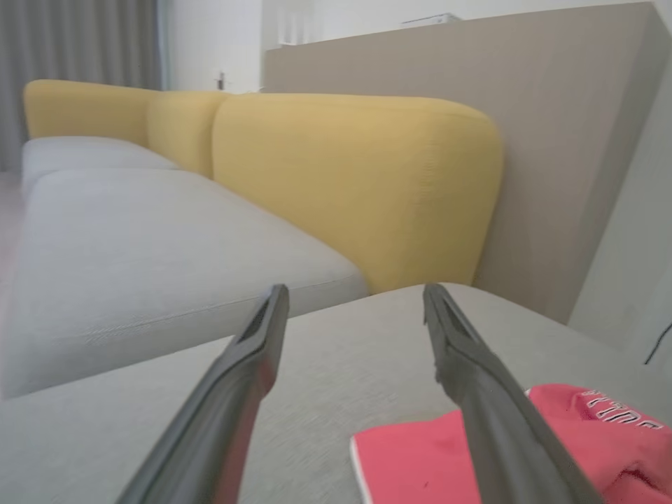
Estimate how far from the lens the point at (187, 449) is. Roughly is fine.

Somewhere near 6 centimeters.

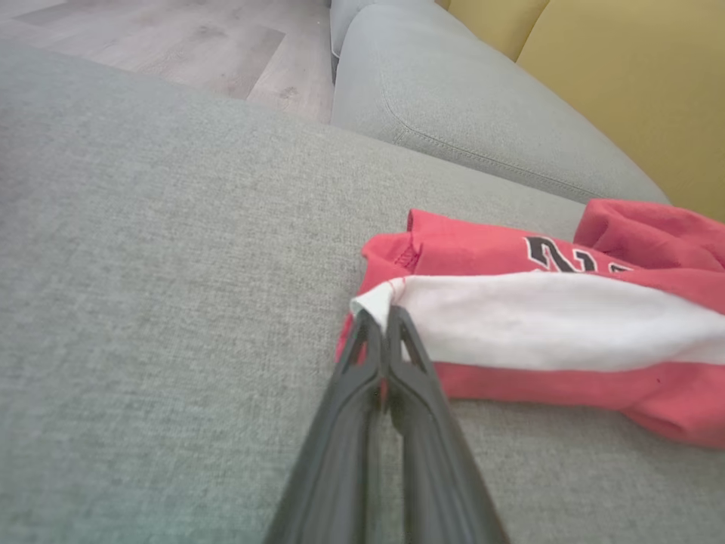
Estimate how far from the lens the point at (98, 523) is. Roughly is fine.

Somewhere near 7 centimeters.

